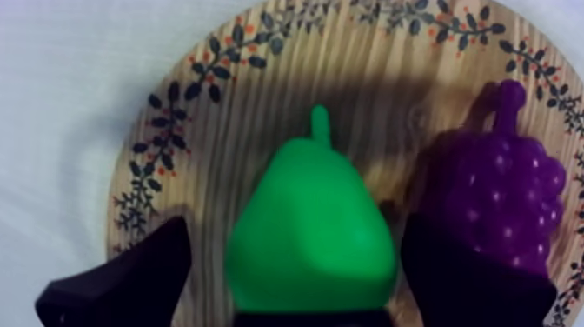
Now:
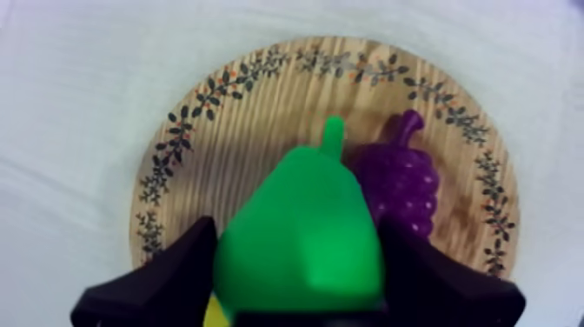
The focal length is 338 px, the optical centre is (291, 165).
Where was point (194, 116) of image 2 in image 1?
[189, 97]
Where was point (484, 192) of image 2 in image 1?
[580, 195]
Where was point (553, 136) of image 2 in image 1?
out of view
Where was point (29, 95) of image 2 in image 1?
out of view
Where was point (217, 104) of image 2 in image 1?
[226, 77]
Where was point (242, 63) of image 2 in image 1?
[264, 11]
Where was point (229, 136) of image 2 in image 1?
[247, 124]
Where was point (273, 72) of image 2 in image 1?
[314, 24]
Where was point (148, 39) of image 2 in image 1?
out of view
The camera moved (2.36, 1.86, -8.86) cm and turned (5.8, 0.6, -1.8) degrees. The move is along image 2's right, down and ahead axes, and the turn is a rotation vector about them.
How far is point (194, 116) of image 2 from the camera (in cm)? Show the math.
Match in image 1: (189, 97)
Lens distortion: small
Corrected for the turn = (189, 97) rotated by (-5.8, -0.6, 1.8) degrees = (188, 129)
Shift in y = 129 − 116 = 13 px
Pixels from centre = 129 − 165 = -36 px
Depth = (focal length × move down − pixels from centre × move ahead) / shift = (338 × 1.86 − (-36) × (-8.86)) / 13 = (628.68 − 318.96) / 13 = 309.72 / 13 = 23.8 cm
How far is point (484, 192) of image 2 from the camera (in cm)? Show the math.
Match in image 1: (580, 195)
Lens distortion: too large to triangulate
Estimated depth ≈ 24.2 cm
